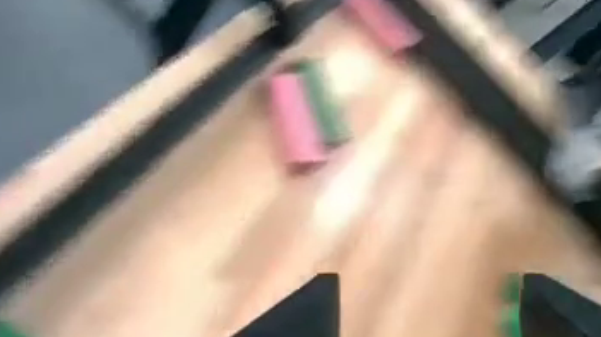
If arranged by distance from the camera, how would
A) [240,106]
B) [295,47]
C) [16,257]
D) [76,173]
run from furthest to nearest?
[295,47] > [240,106] > [76,173] > [16,257]

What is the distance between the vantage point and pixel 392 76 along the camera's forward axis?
1.723 feet

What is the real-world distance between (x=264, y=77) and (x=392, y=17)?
0.176m

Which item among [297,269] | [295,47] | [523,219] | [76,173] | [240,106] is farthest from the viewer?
[523,219]

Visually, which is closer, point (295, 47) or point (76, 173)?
point (76, 173)

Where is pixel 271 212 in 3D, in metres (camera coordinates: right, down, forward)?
(-0.018, 0.030, 0.382)

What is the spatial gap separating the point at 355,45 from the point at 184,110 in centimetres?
20.5

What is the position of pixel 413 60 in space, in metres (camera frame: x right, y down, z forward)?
(0.115, -0.108, 0.557)

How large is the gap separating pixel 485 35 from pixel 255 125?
1.230ft

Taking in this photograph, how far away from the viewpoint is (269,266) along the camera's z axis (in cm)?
36.2

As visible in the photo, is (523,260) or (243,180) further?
(523,260)

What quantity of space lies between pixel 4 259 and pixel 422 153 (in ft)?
1.093

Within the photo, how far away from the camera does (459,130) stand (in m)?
0.543

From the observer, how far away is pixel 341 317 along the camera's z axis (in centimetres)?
37.1

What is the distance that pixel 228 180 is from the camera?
378mm

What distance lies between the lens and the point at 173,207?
1.145 ft

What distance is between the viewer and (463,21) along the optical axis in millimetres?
640

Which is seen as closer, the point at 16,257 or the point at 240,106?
the point at 16,257

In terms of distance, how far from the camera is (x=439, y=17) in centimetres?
59.7

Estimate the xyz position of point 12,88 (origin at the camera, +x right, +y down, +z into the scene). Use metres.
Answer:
(-0.585, -0.163, 1.254)

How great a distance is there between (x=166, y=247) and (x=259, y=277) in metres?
0.059

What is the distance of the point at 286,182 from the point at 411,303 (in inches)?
5.13

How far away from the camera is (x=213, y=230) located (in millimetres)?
355
